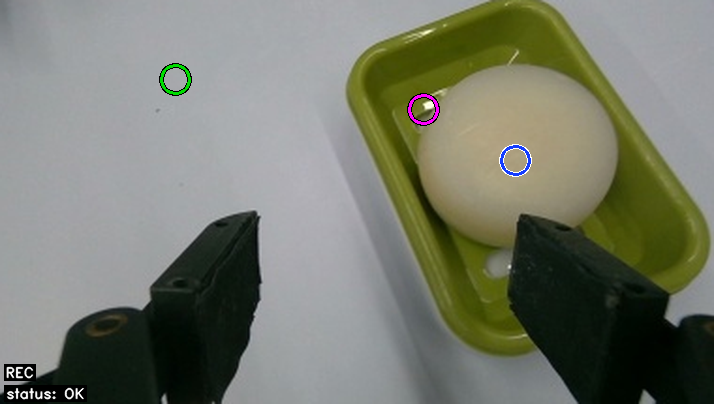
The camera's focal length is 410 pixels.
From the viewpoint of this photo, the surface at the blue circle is 5.5 inches away.
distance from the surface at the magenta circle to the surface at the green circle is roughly 5.3 inches
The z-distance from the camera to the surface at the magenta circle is 7.4 inches.
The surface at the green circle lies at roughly 8.6 inches from the camera.
